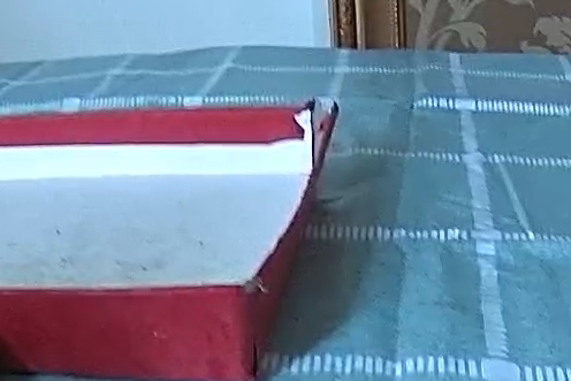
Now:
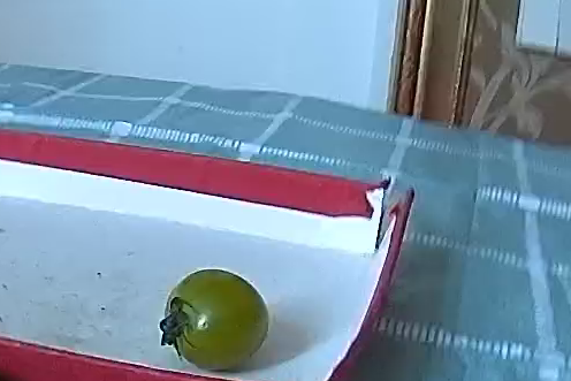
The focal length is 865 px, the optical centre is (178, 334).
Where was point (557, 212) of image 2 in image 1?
[494, 108]
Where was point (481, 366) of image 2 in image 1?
[420, 251]
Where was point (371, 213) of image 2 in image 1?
[302, 134]
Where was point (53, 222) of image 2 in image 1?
[12, 195]
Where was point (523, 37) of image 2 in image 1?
out of view
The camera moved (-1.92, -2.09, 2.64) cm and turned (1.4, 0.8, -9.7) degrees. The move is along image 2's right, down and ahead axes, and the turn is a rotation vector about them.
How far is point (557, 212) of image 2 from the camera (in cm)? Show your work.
In image 1: (494, 108)
Lens distortion: too large to triangulate
Estimated depth ≈ 49.1 cm
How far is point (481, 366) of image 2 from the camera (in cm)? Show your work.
In image 1: (420, 251)
Lens distortion: too large to triangulate
Estimated depth ≈ 31.7 cm
